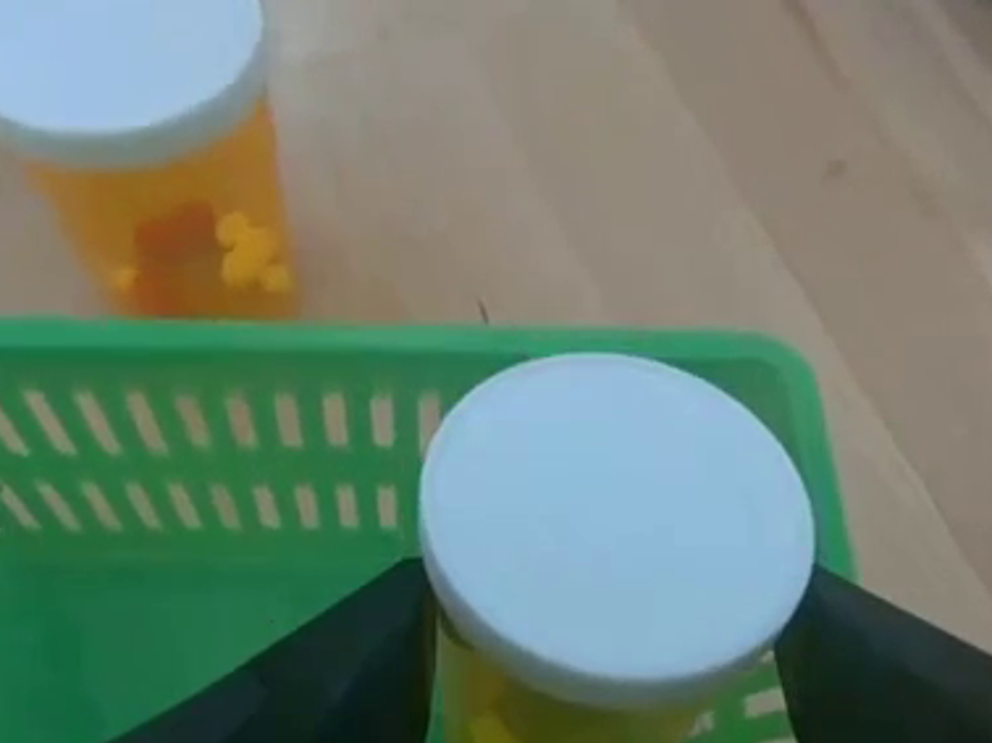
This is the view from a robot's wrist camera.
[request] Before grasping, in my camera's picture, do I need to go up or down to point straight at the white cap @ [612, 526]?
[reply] Up.
